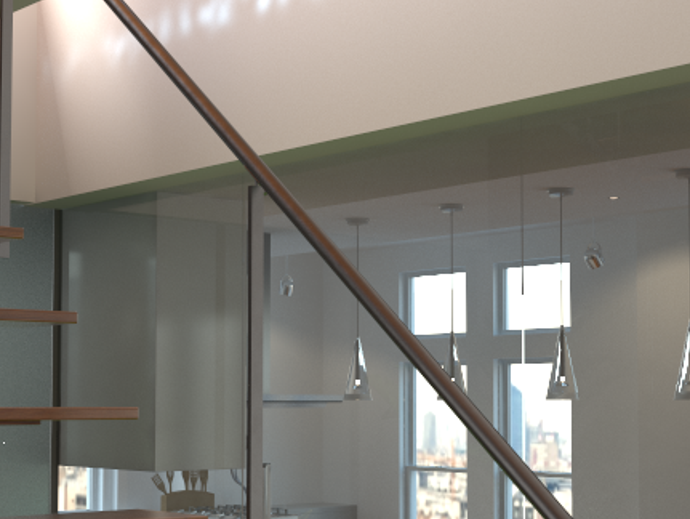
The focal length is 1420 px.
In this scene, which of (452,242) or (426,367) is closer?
(426,367)

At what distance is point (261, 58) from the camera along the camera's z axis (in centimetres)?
432

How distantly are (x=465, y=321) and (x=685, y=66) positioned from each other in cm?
97

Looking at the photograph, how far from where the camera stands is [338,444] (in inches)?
164

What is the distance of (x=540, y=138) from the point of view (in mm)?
3642

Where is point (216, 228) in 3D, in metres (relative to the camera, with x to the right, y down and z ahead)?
(-0.42, -0.10, 4.69)

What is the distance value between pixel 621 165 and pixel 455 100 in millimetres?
489

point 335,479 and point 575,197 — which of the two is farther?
point 335,479

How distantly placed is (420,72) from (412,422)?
37.6 inches

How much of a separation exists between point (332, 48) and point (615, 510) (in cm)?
154

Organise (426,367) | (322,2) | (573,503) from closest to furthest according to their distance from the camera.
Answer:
(426,367), (573,503), (322,2)

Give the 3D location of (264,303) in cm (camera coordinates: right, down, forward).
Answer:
(-25, 14, 447)

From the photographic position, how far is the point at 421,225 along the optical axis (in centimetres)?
395

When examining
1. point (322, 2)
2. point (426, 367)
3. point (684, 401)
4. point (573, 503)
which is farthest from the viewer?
point (322, 2)

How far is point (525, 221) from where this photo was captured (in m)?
3.66

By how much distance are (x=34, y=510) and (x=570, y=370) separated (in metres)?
2.59

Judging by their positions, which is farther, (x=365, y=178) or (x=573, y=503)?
(x=365, y=178)

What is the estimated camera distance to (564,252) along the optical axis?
3.55 m

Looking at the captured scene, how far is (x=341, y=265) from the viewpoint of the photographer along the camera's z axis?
1961mm

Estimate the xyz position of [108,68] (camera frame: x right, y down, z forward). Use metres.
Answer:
(-0.83, -0.67, 4.99)

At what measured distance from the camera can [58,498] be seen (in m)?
5.36

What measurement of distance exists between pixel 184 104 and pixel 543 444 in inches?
69.1

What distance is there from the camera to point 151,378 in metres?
4.93
